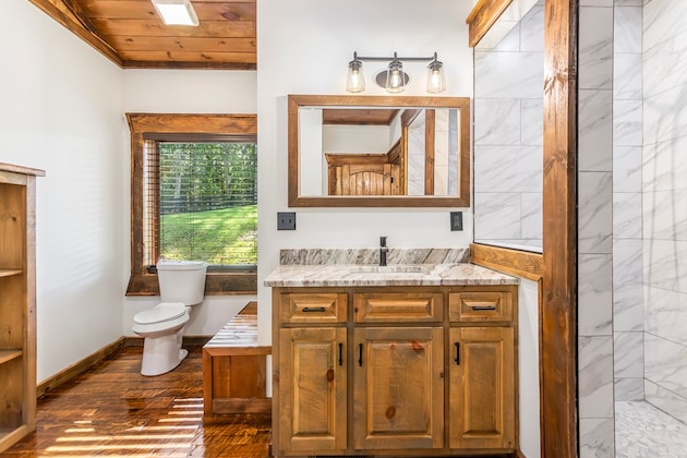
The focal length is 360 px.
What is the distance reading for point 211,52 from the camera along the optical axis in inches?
123

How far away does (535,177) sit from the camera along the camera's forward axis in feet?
7.33

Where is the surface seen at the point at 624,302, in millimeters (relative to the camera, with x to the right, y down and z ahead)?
(1689, 442, 2180)

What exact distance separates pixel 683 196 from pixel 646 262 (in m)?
0.42

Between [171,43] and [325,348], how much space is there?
2.83 metres

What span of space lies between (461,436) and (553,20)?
1.80 metres

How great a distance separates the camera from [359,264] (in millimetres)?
2208

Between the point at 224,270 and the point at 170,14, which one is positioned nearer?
the point at 170,14

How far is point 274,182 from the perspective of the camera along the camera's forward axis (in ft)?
7.20

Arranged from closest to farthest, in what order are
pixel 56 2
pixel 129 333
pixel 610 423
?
pixel 610 423
pixel 56 2
pixel 129 333

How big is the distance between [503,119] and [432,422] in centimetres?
175

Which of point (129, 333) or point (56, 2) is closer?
point (56, 2)

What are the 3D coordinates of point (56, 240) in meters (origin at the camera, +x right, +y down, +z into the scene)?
(-1.99, 0.08, 2.52)

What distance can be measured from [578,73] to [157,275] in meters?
3.37

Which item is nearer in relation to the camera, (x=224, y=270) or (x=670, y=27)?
(x=670, y=27)

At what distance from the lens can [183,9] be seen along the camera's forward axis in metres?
2.39

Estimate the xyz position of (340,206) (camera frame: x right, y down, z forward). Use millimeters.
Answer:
(-16, -136, 2208)

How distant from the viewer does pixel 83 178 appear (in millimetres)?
2788

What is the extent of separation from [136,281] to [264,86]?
2.25 metres

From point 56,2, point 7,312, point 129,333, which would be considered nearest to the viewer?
point 7,312

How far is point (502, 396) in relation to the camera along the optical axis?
1665 millimetres

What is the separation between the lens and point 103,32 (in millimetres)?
2897

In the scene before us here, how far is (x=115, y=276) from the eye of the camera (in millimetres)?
3209
